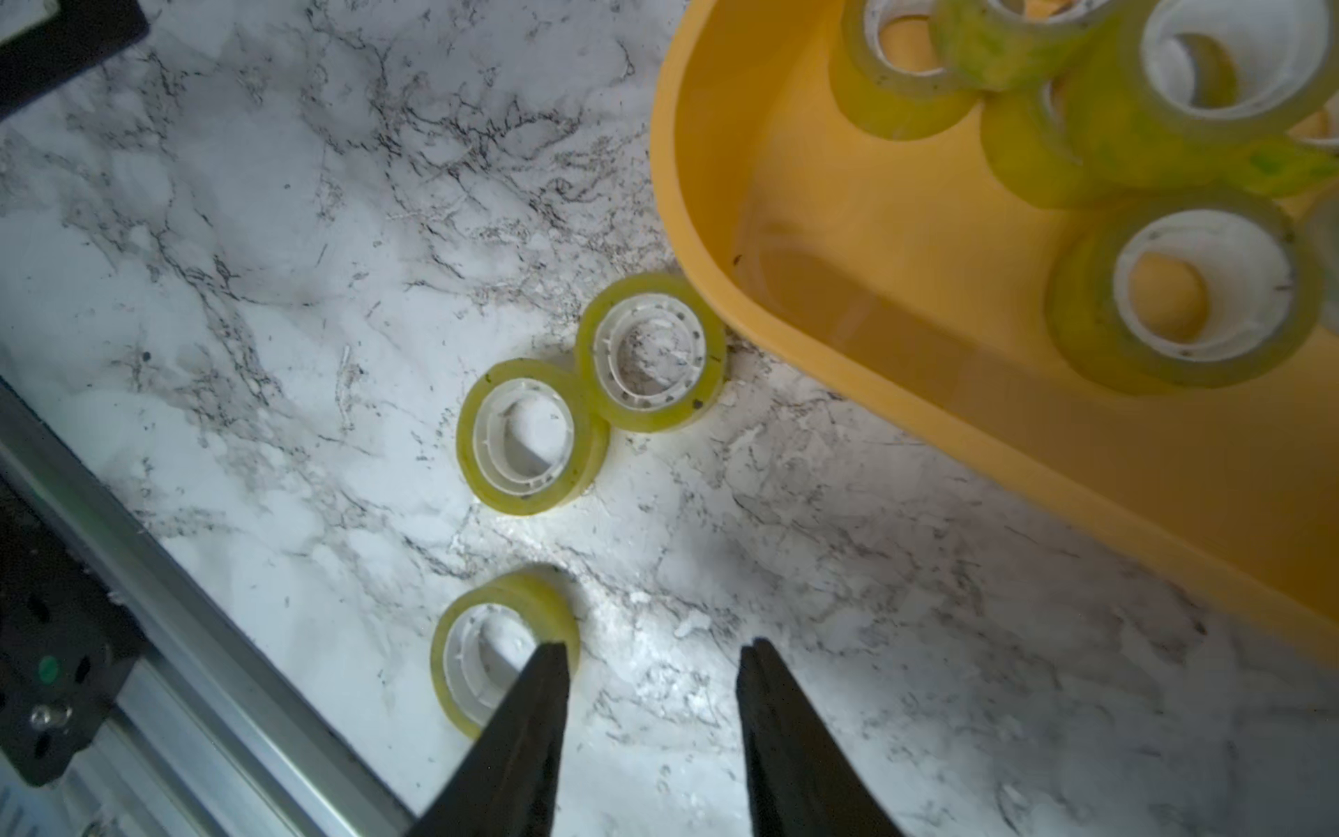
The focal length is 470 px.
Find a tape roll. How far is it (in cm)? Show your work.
Pixel: (523, 480)
Endpoints: (485, 373), (568, 500)
Apparent size = sqrt((568 - 485)**2 + (500 - 373)**2) = 152 px
Actual size ~ 4.9 cm
Distance from the camera = focal length * actual size / apparent size = 470 * 4.9 / 152 = 15.2 cm
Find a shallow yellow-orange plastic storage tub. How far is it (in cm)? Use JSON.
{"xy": [862, 248], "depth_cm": 15.3}
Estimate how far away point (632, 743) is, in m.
0.156
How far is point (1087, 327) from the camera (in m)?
0.126
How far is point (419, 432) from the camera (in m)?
0.182
